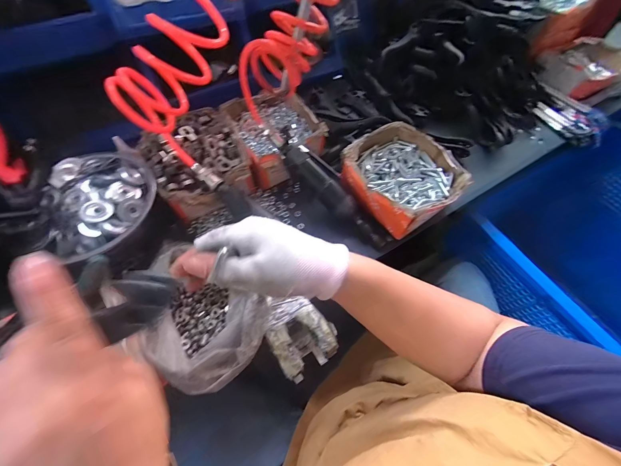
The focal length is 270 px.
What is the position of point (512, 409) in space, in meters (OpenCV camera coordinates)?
(0.166, 0.146, 0.226)

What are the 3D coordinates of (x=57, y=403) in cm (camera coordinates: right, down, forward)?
(-13.6, 9.1, 14.7)

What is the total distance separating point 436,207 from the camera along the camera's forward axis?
0.383 meters

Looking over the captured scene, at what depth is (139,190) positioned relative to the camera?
39.3cm

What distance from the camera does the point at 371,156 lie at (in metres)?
0.470

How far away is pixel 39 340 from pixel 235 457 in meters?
0.349

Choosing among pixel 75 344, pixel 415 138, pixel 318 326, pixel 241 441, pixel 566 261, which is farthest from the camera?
pixel 566 261

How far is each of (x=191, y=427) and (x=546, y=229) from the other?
1.250m

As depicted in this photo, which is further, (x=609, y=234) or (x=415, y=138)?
(x=609, y=234)

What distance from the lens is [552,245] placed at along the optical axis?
1.034 m

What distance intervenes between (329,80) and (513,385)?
0.660m

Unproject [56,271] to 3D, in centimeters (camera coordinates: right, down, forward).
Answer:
(-14.4, 2.2, 15.5)

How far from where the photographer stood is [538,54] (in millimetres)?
609

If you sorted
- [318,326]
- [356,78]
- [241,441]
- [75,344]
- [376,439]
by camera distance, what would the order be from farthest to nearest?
1. [356,78]
2. [241,441]
3. [318,326]
4. [376,439]
5. [75,344]

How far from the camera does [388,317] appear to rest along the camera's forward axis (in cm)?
26.9

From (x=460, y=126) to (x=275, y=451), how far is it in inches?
27.14

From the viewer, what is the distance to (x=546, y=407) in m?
0.219

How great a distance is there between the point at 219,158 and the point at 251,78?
134 mm

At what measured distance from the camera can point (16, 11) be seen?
0.350 m

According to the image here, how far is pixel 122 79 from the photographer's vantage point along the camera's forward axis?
332 mm

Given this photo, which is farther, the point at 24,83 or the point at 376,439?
the point at 24,83

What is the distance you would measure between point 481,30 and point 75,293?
2.455 ft
